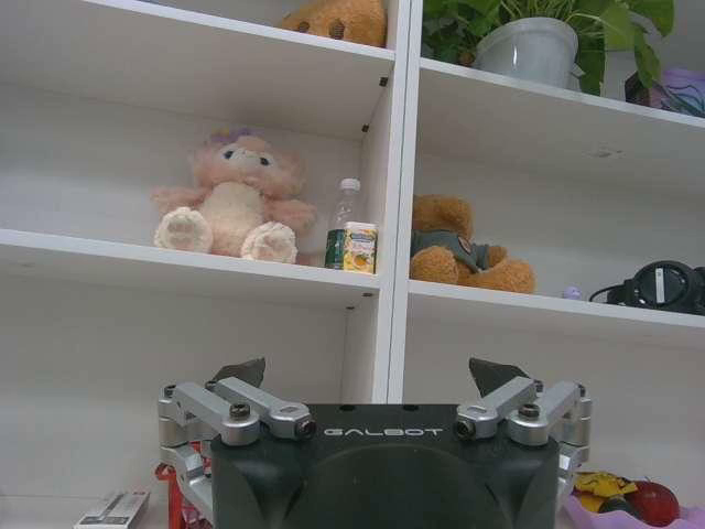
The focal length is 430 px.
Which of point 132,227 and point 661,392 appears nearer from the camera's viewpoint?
point 132,227

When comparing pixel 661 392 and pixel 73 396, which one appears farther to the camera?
pixel 661 392

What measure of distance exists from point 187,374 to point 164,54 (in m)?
0.509

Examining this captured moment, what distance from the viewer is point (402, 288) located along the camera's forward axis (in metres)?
0.562

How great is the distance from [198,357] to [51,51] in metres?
0.539

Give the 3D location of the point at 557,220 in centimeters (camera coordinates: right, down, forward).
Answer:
(44.8, -9.7, 91.0)

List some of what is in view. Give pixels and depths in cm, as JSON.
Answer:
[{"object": "pink plush bear", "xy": [231, 204], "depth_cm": 65.1}]

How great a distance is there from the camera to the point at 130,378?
69.9 centimetres

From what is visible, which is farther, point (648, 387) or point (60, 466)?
point (648, 387)

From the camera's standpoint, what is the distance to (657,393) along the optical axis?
85.8cm

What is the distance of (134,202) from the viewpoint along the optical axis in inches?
30.09

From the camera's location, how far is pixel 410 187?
596mm

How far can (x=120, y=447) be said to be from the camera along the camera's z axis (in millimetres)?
675

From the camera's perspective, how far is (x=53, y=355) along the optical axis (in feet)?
2.254

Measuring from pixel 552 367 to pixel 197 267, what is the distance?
0.683 meters

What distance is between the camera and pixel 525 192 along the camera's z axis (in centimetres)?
91.0

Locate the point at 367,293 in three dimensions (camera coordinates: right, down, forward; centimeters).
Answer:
(2.8, 3.7, 59.4)

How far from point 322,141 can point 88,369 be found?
0.575 metres
